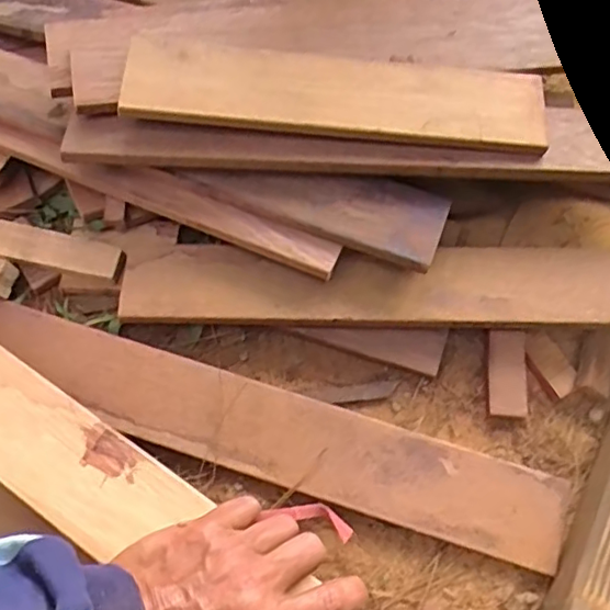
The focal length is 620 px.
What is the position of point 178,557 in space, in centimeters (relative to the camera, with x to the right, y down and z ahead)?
(-7.0, 13.9, 34.4)

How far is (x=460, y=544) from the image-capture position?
0.424 m

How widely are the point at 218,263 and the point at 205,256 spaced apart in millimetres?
13

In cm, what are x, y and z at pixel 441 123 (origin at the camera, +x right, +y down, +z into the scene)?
(9.9, -13.2, 45.2)

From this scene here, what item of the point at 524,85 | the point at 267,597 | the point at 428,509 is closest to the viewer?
the point at 267,597

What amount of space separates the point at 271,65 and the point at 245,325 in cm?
19.8

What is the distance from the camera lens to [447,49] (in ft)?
1.661

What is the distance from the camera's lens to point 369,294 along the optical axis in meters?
0.475

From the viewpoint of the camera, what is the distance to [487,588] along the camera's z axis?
0.422 m

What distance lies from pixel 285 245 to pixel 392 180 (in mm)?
96

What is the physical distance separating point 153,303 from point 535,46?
0.378 metres

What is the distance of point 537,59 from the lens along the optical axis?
1.698 ft

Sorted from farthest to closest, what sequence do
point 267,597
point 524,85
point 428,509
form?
point 524,85 > point 428,509 > point 267,597

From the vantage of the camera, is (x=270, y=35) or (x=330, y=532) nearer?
(x=330, y=532)

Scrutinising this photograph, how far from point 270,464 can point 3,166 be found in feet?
1.035

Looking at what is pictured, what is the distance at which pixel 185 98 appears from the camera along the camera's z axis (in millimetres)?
453

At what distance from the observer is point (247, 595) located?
1.080ft

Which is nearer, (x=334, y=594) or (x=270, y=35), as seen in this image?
(x=334, y=594)

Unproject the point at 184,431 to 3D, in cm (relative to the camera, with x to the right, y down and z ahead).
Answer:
(-8.6, 9.0, 44.5)

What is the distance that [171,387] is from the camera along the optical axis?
0.455m

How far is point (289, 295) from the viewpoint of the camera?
47.1cm

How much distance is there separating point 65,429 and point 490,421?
301 mm

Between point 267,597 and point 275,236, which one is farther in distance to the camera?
point 275,236
